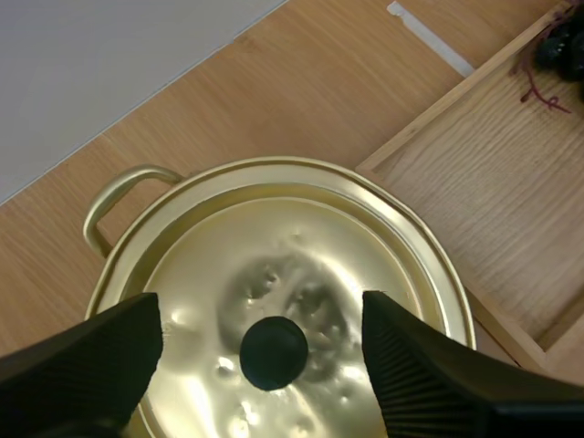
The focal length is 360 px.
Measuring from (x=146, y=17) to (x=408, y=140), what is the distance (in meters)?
0.231

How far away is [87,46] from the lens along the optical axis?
0.280 meters

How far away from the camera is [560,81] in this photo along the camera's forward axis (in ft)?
0.838

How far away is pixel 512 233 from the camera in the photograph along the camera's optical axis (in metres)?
0.230

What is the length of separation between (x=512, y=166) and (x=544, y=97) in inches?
2.43

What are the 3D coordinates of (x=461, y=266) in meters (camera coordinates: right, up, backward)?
(0.098, -0.029, -0.212)

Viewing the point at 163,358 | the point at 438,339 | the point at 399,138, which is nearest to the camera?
the point at 438,339

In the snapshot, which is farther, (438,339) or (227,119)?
(227,119)

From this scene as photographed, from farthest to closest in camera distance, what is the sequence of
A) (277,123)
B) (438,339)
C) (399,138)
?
1. (277,123)
2. (399,138)
3. (438,339)

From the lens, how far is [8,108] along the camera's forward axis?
0.268 meters

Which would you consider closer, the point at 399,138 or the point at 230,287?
the point at 230,287

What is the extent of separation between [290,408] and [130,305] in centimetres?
8.4

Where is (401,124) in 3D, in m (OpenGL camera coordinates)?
(0.076, 0.069, -0.259)

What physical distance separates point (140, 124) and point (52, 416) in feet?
0.762

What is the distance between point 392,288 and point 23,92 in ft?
1.004

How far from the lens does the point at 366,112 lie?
0.262 meters

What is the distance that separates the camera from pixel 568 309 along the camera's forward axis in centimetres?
21.7

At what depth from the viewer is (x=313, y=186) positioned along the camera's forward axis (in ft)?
0.548

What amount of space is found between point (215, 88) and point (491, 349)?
0.859ft

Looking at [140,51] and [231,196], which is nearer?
[231,196]

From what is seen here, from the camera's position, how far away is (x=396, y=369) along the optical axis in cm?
8.7

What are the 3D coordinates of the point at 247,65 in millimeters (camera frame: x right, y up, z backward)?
(-39, 118, -273)

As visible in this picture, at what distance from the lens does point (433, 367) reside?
66 millimetres
